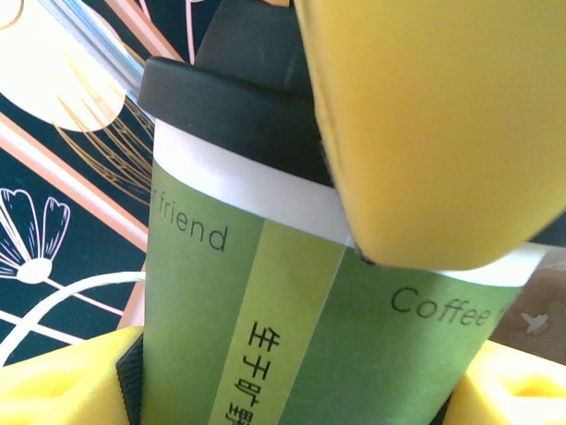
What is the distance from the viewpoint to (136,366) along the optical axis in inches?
3.29

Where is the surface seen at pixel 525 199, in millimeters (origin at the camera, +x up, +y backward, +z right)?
(1, -39, 26)

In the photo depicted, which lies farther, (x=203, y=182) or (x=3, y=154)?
(x=3, y=154)

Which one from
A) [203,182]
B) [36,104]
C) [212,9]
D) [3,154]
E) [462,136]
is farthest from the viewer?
[212,9]

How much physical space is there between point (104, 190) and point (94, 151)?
66mm

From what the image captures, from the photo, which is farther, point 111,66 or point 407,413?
point 111,66

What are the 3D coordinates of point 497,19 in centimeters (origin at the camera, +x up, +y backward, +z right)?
(1.7, -3.2, 1.9)

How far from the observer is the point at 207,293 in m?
0.06

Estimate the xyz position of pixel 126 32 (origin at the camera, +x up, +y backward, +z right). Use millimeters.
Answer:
(314, -632, -272)

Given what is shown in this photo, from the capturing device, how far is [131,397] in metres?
0.08

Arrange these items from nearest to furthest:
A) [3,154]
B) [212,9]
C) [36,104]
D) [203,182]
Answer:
[203,182] < [3,154] < [36,104] < [212,9]

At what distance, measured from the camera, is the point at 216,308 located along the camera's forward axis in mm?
62

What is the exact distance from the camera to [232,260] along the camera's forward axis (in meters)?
0.06

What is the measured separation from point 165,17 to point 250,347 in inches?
26.67

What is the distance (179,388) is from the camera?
0.07 m

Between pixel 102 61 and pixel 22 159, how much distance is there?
260 millimetres

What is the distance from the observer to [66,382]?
6.8 cm

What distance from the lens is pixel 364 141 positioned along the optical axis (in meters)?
0.04

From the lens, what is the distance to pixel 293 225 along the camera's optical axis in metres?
0.05

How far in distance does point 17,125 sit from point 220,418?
0.56m

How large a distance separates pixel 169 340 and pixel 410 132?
0.06 meters

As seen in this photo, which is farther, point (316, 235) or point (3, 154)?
point (3, 154)

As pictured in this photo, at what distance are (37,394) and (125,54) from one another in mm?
702
